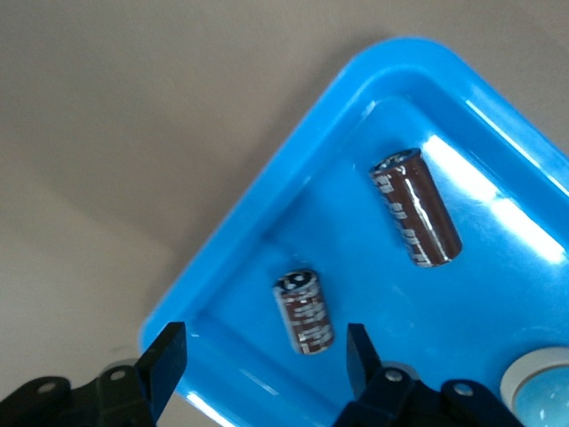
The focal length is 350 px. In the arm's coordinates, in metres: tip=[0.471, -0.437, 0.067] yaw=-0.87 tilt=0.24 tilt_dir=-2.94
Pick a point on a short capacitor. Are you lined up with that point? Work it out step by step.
Short capacitor: at (304, 310)
Spot straight below the gripper: (278, 298)
Gap right in the picture ≈ 0.016 m
Gap up in the picture ≈ -0.004 m
Picture right, in the arm's axes = (cos(yaw), sin(yaw)) = (cos(-0.87), sin(-0.87)) = (0.645, -0.764)
Picture up, in the arm's axes = (-sin(yaw), cos(yaw)) = (0.764, 0.645)
Move = gap right × picture right + gap up × picture up = 0.016 × (0.645, -0.764) + (-0.004) × (0.764, 0.645) = (0.007, -0.015) m
New position = tip + move = (0.471, -0.437) + (0.007, -0.015) = (0.478, -0.452) m
Length of the move = √(0.007² + (-0.015)²) = 0.017 m
Lined up (within 0.02 m)? 0.017 < 0.02, so yes
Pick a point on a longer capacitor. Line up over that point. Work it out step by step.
Longer capacitor: at (415, 207)
Spot straight below the gripper: (278, 298)
Gap right in the picture ≈ 0.074 m
Gap up in the picture ≈ 0.059 m
Picture right, in the arm's axes = (cos(yaw), sin(yaw)) = (cos(-0.87), sin(-0.87)) = (0.645, -0.764)
Picture up, in the arm's axes = (-sin(yaw), cos(yaw)) = (0.764, 0.645)
Move = gap right × picture right + gap up × picture up = 0.074 × (0.645, -0.764) + 0.059 × (0.764, 0.645) = (0.093, -0.018) m
New position = tip + move = (0.471, -0.437) + (0.093, -0.018) = (0.564, -0.455) m
Length of the move = √(0.093² + (-0.018)²) = 0.095 m
Lined up to begin with (within 0.02 m)? 0.095 ≥ 0.02, so no
